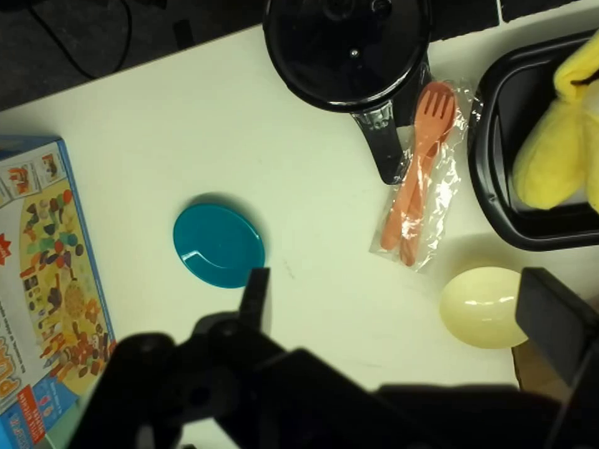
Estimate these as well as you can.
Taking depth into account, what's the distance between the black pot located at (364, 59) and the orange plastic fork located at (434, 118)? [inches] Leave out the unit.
2.7
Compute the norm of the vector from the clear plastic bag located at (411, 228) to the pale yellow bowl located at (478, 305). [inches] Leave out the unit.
3.7
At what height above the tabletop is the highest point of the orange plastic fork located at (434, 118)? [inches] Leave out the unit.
0.9
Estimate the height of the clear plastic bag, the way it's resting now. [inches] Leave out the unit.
0.9
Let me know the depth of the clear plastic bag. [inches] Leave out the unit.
15.5
